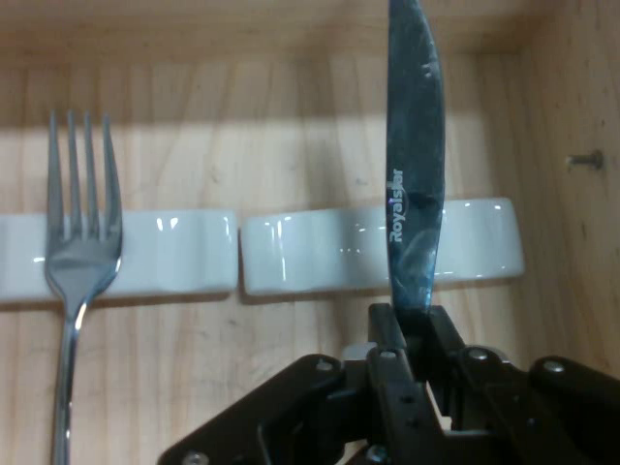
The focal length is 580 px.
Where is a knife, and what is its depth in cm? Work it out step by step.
Position in the image: (416, 173)
Opposite edges: (387, 157), (444, 157)
Size in pixels = 444 − 387 = 57 px
Actual size ≈ 1.7 cm
Distance from the camera = focal length × actual size / size in pixels = 580 × 1.7 / 57 = 17.3 cm
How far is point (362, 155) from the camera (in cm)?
26.0
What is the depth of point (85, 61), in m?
0.255
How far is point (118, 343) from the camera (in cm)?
23.2
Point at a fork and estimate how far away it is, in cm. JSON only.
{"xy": [83, 242], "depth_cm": 22.8}
